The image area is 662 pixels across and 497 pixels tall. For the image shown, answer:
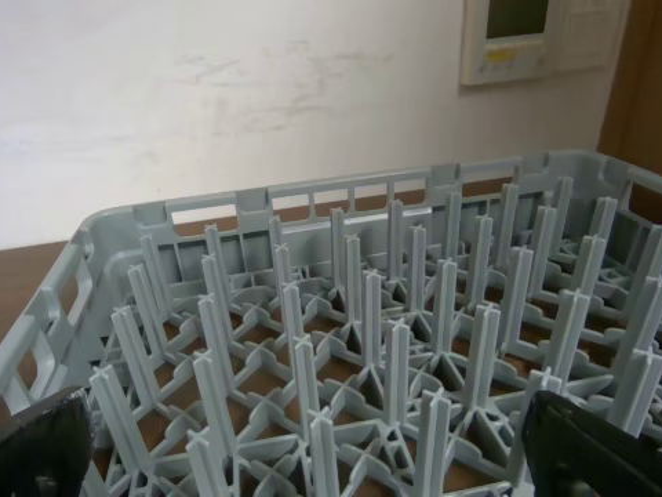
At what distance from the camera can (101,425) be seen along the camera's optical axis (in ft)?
0.95

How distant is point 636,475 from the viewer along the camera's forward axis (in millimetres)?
64

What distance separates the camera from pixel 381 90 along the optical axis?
0.60 meters

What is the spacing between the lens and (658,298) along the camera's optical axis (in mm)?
318

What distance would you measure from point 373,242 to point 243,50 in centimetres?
29.3

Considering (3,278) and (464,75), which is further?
(464,75)

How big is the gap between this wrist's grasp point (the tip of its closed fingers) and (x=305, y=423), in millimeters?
189

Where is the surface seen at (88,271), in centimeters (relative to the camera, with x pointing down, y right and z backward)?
(1.9, -20.2, -36.0)

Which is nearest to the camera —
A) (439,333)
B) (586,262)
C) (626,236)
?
(439,333)

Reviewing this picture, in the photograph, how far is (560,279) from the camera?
1.395 ft

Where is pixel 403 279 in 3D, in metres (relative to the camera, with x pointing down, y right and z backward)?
(0.029, 0.068, -0.429)

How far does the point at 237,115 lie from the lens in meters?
0.57

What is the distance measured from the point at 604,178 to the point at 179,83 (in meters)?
0.49

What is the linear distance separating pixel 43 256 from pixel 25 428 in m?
0.58

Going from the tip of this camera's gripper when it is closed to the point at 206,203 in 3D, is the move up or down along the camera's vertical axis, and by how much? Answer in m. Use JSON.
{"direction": "up", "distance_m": 0.077}

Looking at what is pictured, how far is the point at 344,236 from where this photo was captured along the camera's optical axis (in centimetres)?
40.7

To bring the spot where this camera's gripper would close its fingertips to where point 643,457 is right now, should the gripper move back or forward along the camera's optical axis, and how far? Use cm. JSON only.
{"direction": "back", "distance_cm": 2.8}

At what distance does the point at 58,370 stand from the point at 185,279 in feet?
0.56

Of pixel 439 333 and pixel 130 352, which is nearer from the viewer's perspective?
pixel 130 352

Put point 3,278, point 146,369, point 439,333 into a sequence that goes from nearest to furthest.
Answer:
point 146,369, point 439,333, point 3,278

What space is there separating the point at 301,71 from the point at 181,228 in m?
0.27

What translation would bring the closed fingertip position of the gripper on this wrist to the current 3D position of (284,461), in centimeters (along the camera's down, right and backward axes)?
(9.1, -2.1, -16.7)

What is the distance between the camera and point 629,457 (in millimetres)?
67

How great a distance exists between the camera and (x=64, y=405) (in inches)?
3.26

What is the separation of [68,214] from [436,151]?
20.54 inches

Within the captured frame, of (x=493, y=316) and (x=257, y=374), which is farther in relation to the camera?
(x=257, y=374)

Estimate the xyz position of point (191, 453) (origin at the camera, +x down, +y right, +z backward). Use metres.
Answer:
(0.087, -0.060, -0.187)
